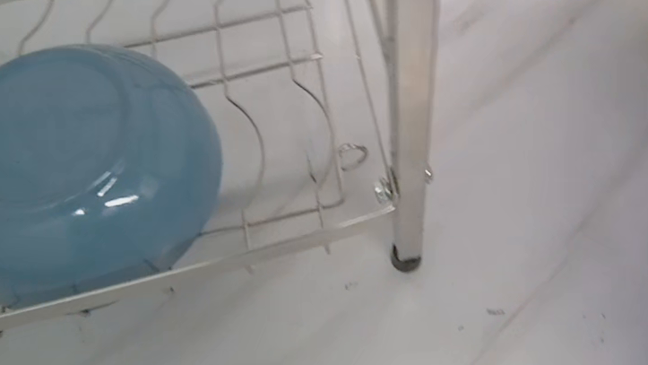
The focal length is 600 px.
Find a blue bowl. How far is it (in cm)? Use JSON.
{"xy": [73, 169], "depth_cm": 22.0}
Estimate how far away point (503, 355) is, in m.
0.286
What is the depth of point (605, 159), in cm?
34.3
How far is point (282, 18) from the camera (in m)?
0.368
